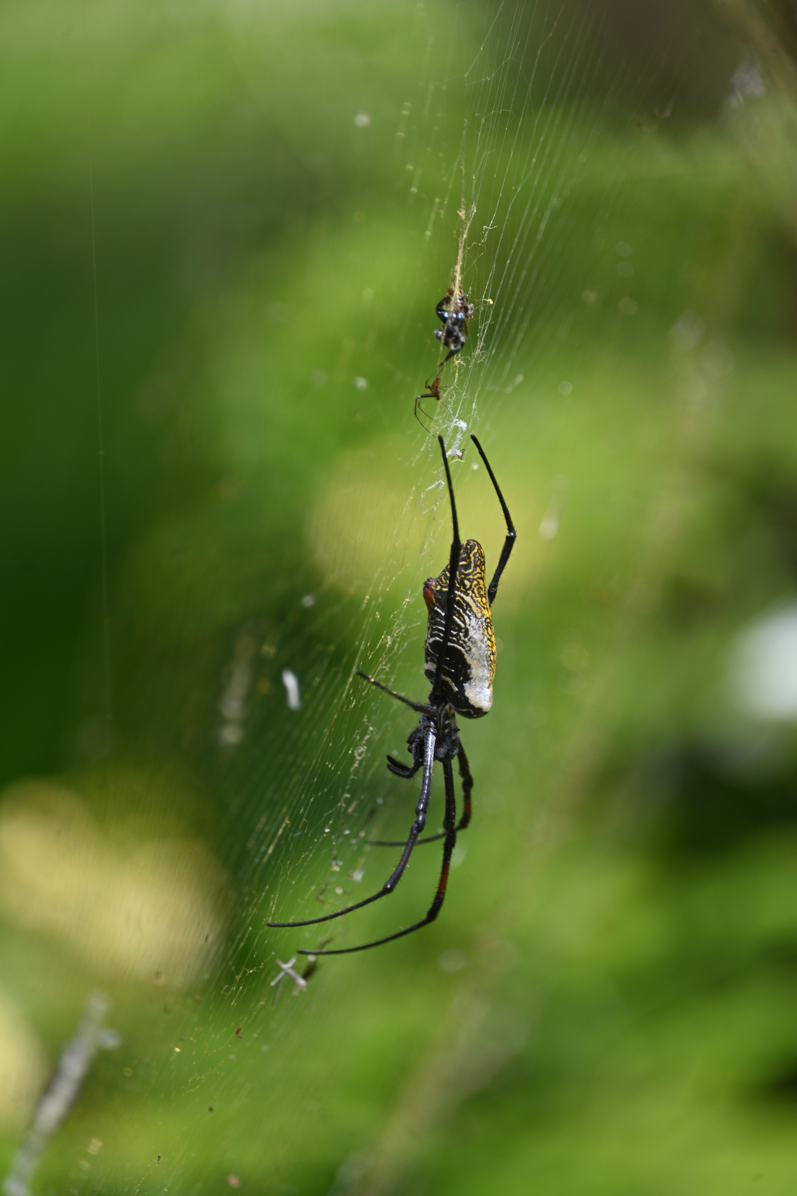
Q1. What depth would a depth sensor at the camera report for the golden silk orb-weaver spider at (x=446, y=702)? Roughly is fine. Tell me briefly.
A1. Maybe 8 inches.

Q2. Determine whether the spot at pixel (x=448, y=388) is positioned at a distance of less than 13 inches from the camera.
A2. yes

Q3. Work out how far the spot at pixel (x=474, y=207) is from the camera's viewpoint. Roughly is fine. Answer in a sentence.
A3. It's roughly 7 inches from the lens.

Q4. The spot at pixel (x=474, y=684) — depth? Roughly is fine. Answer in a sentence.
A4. It's roughly 7 inches from the lens.

